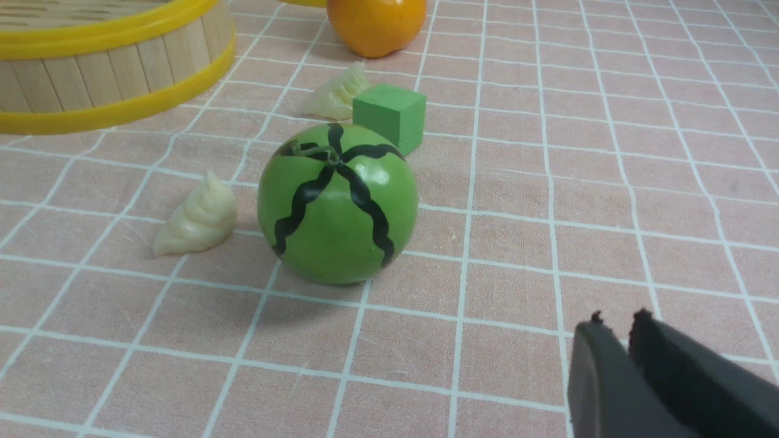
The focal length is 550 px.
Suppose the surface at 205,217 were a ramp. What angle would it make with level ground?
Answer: 54 degrees.
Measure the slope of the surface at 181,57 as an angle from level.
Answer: 90 degrees.
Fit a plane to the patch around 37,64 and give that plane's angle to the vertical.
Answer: 0 degrees.
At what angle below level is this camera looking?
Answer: 43 degrees.
